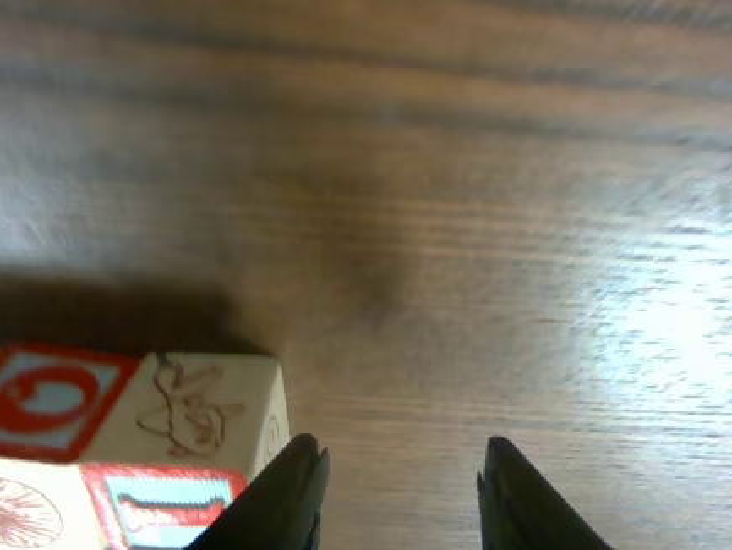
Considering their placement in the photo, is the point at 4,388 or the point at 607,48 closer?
the point at 607,48

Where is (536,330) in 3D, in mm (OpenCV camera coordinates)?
(36, 12, 114)

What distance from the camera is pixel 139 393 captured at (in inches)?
4.36

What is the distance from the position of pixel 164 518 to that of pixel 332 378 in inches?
1.65

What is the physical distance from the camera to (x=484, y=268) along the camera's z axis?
108 millimetres

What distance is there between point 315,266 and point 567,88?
5.6 centimetres

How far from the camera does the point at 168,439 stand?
4.01 inches

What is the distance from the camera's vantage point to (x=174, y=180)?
0.10 m

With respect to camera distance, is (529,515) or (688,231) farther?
(688,231)

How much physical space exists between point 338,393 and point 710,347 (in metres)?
0.08

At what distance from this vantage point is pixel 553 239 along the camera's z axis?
10.3 cm

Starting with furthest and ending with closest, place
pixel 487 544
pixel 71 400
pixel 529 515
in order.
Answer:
pixel 71 400
pixel 487 544
pixel 529 515

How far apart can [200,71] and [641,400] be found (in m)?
0.11

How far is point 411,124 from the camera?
0.09 m

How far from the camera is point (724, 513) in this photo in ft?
0.46

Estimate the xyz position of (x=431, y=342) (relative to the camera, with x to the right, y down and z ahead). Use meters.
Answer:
(0.014, 0.014, 0.117)

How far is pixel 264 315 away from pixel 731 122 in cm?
9.5

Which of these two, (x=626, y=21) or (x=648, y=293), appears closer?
(x=626, y=21)

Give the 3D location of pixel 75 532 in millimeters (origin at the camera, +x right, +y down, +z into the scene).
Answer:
(-55, 49, 108)

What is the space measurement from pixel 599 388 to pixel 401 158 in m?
0.07

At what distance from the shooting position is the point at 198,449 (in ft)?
0.33

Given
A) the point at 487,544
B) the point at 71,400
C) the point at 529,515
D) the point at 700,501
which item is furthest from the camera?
the point at 700,501

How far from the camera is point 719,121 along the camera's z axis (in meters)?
0.09
